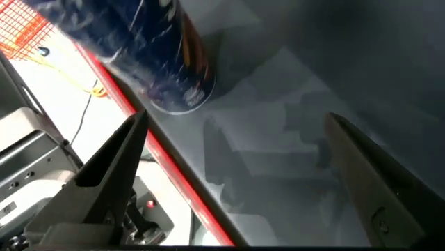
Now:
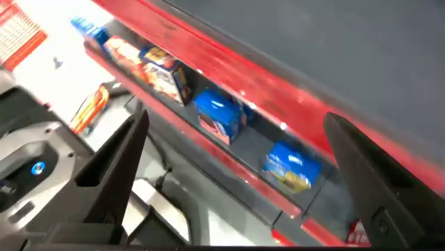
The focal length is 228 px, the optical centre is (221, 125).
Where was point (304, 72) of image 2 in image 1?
out of view
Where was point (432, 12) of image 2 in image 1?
out of view
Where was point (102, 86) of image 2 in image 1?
hidden
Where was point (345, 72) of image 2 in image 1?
out of view
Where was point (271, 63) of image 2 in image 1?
out of view
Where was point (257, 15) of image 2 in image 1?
[276, 227]
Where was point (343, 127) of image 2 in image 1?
on the gripper
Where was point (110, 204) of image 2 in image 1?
on the gripper
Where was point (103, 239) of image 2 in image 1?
on the gripper
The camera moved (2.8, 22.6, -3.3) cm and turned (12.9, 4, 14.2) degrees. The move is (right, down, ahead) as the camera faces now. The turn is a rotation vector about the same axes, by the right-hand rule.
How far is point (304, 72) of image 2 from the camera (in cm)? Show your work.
Same point in image 1: out of view, so can't triangulate
Depth by eye: about 18.7 cm
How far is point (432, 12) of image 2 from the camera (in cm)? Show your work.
Same point in image 1: out of view, so can't triangulate
Depth by eye: about 19.7 cm
